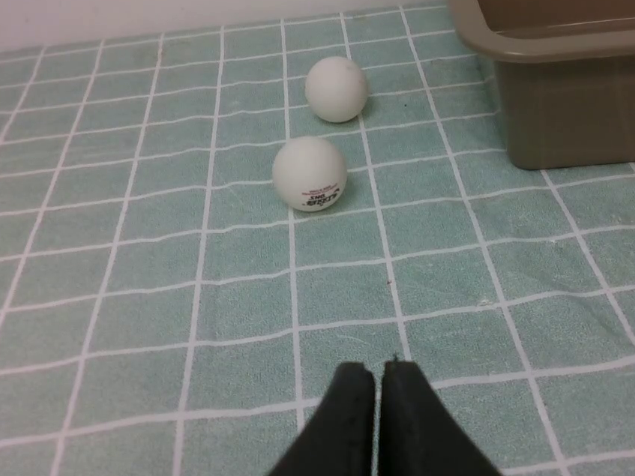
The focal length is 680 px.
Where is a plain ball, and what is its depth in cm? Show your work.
Position in the image: (336, 89)
Opposite edges: (325, 58), (347, 120)
Apparent span = sqrt((347 - 325)^2 + (120 - 58)^2) = 66 px
True span: about 4.0 cm
Distance = focal length * true span / apparent span = 680 * 4.0 / 66 = 41.2 cm
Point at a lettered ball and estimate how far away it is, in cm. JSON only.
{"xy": [309, 172], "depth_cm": 34.5}
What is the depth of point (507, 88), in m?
0.338
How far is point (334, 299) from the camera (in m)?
0.315
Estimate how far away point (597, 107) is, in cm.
34.2
